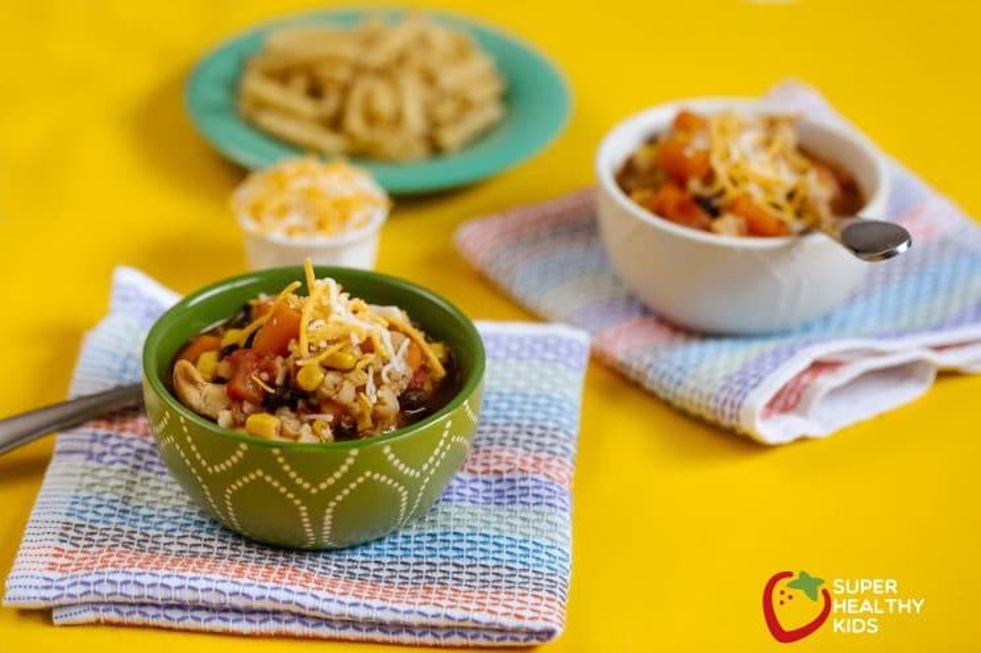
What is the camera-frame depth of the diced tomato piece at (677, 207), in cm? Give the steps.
Opposite edges: (655, 193), (710, 230)
Real size across the view ≈ 3.0 cm
Apparent size = √((710 − 655)² + (230 − 193)²) = 66 px
Focal length ≈ 2440 px
Depth = focal length × real size ÷ apparent size = 2440 × 3.0 ÷ 66 = 110.9 cm
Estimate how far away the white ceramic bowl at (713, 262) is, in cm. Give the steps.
Opposite edges: (596, 209), (886, 209)
Real size across the view ≈ 13.0 cm
Apparent size = 886 − 596 = 290 px
Depth = focal length × real size ÷ apparent size = 2440 × 13.0 ÷ 290 = 109.4 cm
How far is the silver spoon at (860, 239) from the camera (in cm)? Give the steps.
Opposite edges: (819, 230), (911, 236)
Real size across the view ≈ 4.0 cm
Apparent size = √((911 − 819)² + (236 − 230)²) = 92 px
Depth = focal length × real size ÷ apparent size = 2440 × 4.0 ÷ 92 = 106.1 cm
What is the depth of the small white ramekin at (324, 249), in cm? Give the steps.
Opposite edges: (242, 240), (379, 240)
Real size across the view ≈ 6.3 cm
Apparent size = 379 − 242 = 137 px
Depth = focal length × real size ÷ apparent size = 2440 × 6.3 ÷ 137 = 112.2 cm
